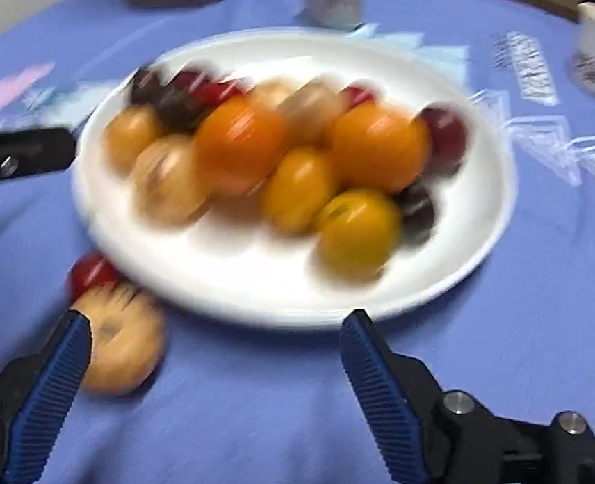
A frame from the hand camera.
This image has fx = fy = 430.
What's the z-distance of the surface at (232,304) from the camera? Report lengths in millimeters. A rough figure will do. Use a full sentence. -> The distance between the lens and the surface at (232,304) is 162mm.
From this vantage point, how far off is the surface at (376,18)? Report lengths in millimeters. A rough figure will do. Use a full sentence. -> From the viewpoint of this photo, the surface at (376,18) is 445mm away.
What's the depth of the surface at (62,46) in this frame? Report lengths in millimeters. A rough figure will do. Use a full sentence. -> From where the picture was taken, the surface at (62,46) is about 399mm away.
Depth-wise, the surface at (541,149) or the surface at (184,457): which comes first? Use a full sentence. -> Measured from the camera, the closer of the surface at (541,149) and the surface at (184,457) is the surface at (184,457).
Less than 300mm from the camera: is that where the surface at (529,300) is? -> yes
At what distance from the camera does the surface at (90,374) appear? Report lengths in millimeters. A rough figure will do. Use a full sentence. -> Relative to the camera, the surface at (90,374) sits at a depth of 150mm.
Q: distance between the surface at (90,374) and the surface at (62,46)? Report lengths in millimeters. A rough figure will do. Use a full sentence. -> The straight-line distance between the surface at (90,374) and the surface at (62,46) is 417mm.
